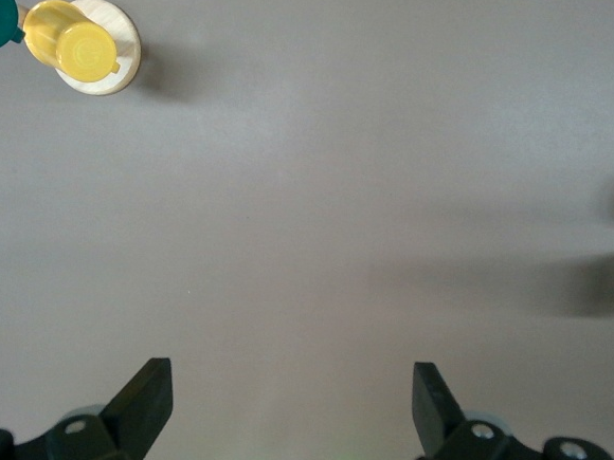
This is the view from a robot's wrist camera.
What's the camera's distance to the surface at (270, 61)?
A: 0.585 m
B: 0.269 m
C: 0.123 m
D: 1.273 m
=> A
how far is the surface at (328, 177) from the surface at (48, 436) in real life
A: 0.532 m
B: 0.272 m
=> A
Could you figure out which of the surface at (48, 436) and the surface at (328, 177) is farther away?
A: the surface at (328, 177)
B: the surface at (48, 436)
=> A
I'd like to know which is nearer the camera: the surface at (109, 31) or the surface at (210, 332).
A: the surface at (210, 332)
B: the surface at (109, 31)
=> B
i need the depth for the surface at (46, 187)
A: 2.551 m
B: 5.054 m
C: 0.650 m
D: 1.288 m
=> C
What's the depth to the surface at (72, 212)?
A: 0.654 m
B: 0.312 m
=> A
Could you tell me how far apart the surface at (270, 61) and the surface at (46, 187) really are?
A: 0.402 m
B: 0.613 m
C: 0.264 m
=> A
